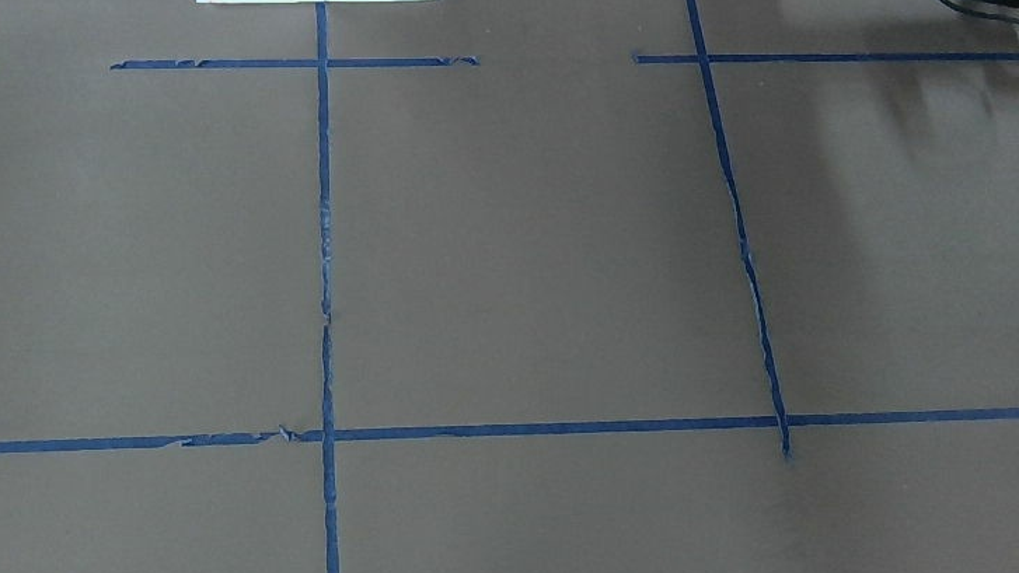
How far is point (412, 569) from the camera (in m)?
0.79
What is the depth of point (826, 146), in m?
0.98
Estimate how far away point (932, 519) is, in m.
0.83
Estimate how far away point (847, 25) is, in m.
1.05
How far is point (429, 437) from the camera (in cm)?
84.0
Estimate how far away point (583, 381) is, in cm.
86.8
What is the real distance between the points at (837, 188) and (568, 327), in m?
0.32
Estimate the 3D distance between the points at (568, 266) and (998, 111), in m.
0.51
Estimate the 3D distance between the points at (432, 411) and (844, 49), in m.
0.61
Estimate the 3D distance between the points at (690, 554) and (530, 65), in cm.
51.6
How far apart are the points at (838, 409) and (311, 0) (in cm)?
65.9
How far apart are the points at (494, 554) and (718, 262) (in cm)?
35.8
